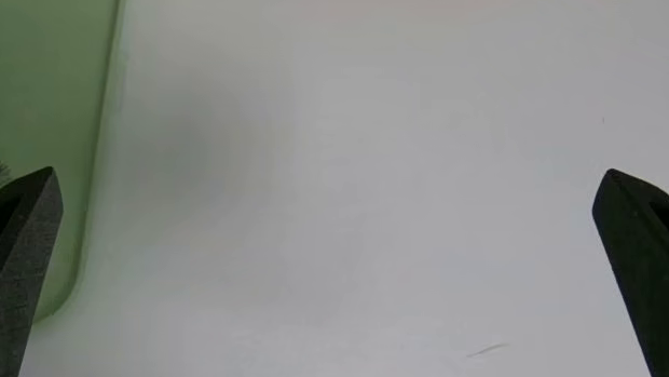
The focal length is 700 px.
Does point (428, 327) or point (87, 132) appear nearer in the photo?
point (87, 132)

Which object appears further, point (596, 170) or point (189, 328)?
point (596, 170)

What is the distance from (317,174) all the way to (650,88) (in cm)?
18.7

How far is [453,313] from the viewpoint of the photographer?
0.349 m

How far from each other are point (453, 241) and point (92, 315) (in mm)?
179

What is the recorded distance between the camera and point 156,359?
1.036 feet

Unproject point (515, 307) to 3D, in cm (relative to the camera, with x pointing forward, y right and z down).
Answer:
(35.7, 8.9, 6.0)

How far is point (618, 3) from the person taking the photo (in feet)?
1.298

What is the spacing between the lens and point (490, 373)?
1.144ft

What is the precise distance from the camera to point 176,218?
32.7 cm

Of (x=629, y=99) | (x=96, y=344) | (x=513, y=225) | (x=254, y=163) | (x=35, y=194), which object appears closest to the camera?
(x=35, y=194)

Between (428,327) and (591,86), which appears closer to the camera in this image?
(428,327)

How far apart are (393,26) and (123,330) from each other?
0.661ft

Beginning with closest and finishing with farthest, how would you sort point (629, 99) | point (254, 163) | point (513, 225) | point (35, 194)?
1. point (35, 194)
2. point (254, 163)
3. point (513, 225)
4. point (629, 99)

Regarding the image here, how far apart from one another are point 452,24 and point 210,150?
0.465 feet

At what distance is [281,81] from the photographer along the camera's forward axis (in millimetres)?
349

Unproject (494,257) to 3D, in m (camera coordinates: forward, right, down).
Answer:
(0.358, 0.079, 0.035)

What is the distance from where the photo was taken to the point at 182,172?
0.332 m

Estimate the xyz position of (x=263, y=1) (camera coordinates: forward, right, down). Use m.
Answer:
(0.353, -0.036, -0.093)

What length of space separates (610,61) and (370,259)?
169mm

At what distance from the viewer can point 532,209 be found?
0.367 m

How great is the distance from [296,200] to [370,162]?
0.138ft

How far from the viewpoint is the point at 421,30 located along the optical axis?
36.9cm
